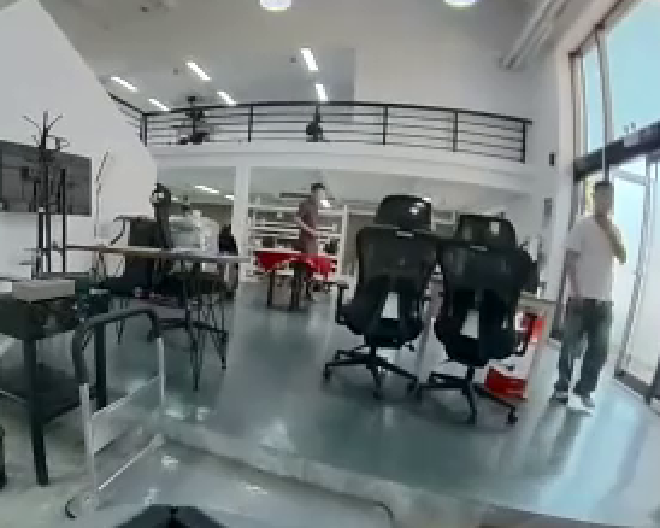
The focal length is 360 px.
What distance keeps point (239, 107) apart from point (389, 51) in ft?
9.76

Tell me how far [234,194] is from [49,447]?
6.04 m

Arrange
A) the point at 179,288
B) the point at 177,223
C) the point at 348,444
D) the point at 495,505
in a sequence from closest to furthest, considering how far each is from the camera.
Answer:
the point at 495,505, the point at 348,444, the point at 179,288, the point at 177,223

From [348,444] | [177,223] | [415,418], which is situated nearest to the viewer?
[348,444]

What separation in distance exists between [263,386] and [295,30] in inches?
269.41

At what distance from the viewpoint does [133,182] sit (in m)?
4.73

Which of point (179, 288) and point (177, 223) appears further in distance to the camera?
point (177, 223)

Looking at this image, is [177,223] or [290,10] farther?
[290,10]

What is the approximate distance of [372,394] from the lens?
228.9 centimetres

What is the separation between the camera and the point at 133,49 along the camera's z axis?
649.0cm

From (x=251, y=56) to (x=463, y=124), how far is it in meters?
4.04

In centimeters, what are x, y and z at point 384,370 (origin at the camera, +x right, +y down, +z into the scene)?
(43.0, 77.3, 279.3)

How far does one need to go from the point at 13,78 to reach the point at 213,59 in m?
4.79

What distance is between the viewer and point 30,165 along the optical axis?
8.898 ft

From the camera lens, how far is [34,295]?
1032mm

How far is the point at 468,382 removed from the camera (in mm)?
2393

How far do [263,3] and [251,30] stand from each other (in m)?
0.98

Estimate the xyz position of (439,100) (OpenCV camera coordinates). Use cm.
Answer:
(210.1, -294.8, 696.3)

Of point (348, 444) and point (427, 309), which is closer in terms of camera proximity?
point (348, 444)

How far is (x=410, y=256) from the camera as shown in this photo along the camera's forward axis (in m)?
2.25

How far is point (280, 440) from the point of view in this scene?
1.51 meters

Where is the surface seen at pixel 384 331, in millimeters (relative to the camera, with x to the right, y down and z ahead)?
(337, 399, 2305)

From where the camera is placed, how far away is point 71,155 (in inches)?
125.95
